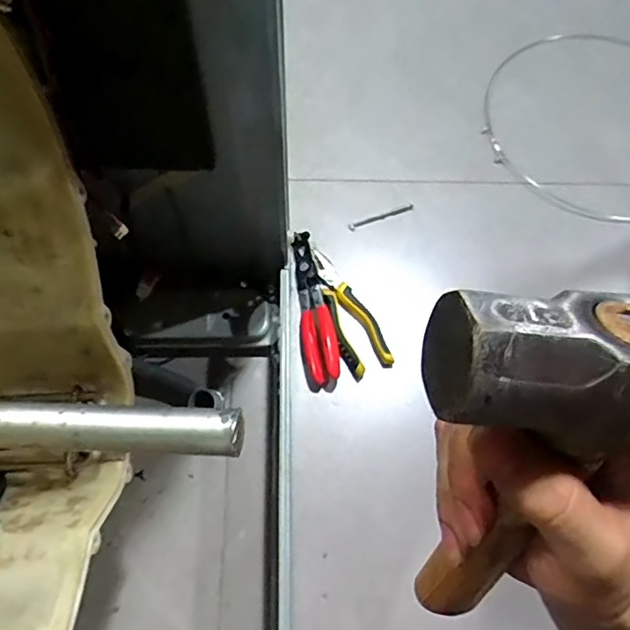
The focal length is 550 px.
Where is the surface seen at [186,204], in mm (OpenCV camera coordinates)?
(-139, -120, 601)

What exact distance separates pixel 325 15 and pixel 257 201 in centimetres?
58.5

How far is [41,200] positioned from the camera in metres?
0.421

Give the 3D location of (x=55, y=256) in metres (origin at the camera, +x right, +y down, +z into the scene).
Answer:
(-0.205, -0.046, 0.436)

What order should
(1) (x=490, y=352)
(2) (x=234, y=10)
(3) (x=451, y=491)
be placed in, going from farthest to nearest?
(2) (x=234, y=10), (3) (x=451, y=491), (1) (x=490, y=352)

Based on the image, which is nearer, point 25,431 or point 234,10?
point 25,431

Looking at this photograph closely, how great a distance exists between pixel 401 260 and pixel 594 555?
0.652 metres

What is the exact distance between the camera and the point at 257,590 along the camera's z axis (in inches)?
24.51

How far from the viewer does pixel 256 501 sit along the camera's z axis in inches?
26.23

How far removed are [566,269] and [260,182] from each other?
50.2 cm

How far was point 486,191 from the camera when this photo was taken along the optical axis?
2.714 feet

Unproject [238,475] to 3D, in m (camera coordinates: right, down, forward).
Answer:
(-0.094, 0.197, 0.676)

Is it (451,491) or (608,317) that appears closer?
(608,317)

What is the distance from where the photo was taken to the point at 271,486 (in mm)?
621

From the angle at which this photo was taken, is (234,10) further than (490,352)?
Yes

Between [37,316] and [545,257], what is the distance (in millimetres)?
675

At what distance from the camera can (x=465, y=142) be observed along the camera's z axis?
0.895m

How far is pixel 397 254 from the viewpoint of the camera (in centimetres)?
80.4

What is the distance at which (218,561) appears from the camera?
625 mm

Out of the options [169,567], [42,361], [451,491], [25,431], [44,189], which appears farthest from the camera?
[169,567]

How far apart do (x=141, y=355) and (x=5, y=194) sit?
11.97 inches

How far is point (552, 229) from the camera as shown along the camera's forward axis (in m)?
0.810

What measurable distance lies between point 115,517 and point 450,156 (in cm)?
73.9
